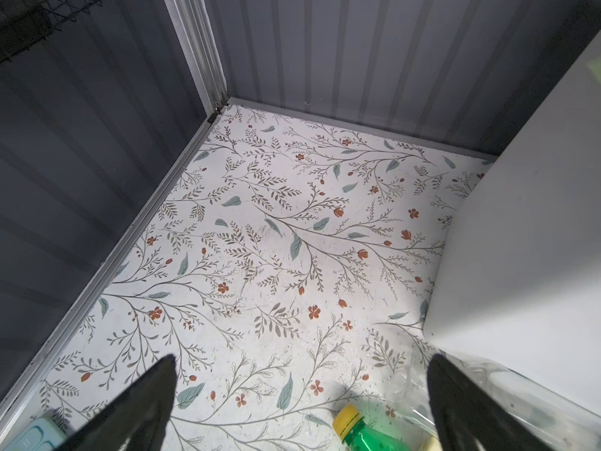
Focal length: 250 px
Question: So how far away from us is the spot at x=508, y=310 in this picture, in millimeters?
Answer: 176 mm

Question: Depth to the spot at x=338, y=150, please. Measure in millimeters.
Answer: 463 mm

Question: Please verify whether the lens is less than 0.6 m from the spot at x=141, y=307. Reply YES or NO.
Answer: YES

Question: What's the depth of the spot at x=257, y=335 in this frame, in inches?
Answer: 12.5 in

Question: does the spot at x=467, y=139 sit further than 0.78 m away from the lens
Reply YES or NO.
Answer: NO

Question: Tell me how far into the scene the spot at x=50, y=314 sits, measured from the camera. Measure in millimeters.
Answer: 361 mm

